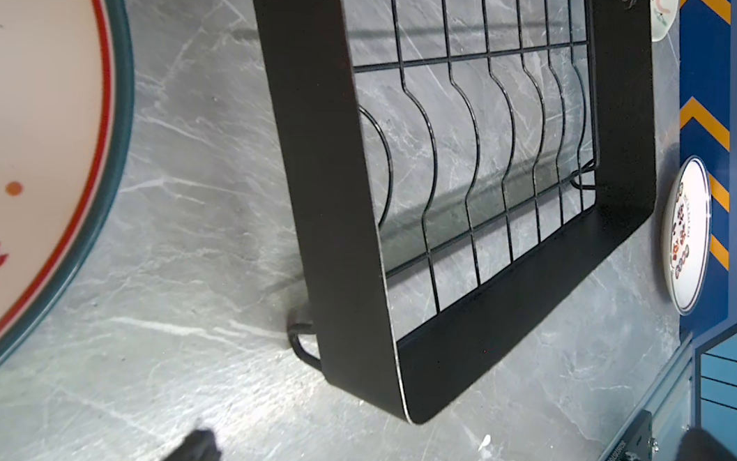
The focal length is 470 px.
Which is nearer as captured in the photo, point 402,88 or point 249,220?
point 249,220

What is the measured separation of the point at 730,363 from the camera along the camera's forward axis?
2.109ft

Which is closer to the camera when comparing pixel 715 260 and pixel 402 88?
pixel 402 88

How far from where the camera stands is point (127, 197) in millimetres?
181

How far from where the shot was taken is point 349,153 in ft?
0.500

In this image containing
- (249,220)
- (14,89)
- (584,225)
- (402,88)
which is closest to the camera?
(14,89)

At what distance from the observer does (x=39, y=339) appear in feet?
0.564

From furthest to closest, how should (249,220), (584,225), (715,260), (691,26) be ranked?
(715,260) → (691,26) → (584,225) → (249,220)

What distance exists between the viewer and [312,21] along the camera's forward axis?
0.149m

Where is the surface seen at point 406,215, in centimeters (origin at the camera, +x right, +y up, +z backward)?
(2.2, 0.8, -26.1)

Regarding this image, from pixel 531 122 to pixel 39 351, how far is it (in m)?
0.298

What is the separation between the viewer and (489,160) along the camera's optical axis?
0.303 meters

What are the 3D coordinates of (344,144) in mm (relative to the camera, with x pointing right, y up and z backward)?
(-6, 26, -153)

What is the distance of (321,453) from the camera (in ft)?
0.802

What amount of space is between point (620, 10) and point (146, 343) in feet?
1.138

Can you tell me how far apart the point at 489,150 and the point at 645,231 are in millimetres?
326

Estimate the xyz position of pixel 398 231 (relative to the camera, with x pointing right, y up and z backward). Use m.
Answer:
(0.018, 0.000, -0.259)

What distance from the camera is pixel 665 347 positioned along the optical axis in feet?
1.933

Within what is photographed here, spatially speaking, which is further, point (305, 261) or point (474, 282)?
point (474, 282)

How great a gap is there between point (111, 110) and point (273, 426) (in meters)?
0.139

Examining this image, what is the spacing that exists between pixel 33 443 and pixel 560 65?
1.211ft

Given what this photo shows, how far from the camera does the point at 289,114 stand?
0.563 ft

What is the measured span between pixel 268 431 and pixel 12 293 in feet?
0.371
